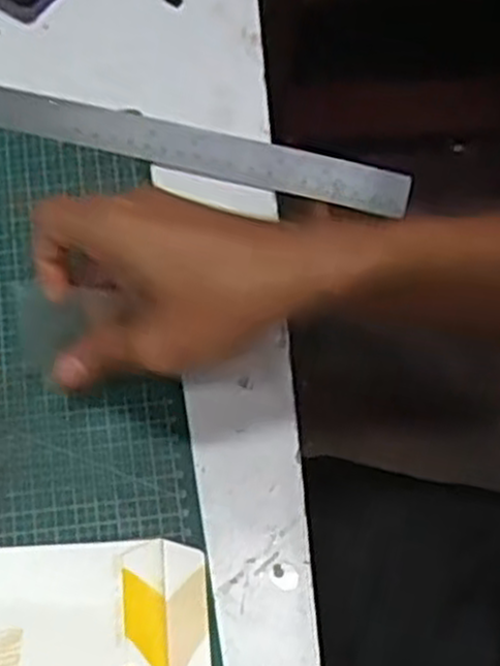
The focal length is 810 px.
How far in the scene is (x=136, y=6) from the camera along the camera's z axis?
0.554m

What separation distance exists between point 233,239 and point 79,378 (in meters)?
0.098

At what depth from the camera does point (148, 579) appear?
0.358 metres

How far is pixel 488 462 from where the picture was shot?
3.759ft

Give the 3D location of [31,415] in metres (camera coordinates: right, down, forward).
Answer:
(-0.110, 0.042, 0.401)

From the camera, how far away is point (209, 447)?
15.79 inches

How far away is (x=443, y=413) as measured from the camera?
1119 mm

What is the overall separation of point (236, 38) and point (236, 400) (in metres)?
0.247

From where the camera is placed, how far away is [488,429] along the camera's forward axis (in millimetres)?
1124

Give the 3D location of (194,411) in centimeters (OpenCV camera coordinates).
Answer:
(-2.8, 4.1, 40.8)

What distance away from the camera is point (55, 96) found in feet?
1.672

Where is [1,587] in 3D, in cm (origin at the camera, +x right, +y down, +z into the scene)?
(-11.5, 11.7, 35.3)

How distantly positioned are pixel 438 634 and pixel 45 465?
0.807ft

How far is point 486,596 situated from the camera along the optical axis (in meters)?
0.457

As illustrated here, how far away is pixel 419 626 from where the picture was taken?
460 mm

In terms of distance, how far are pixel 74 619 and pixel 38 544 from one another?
40 millimetres
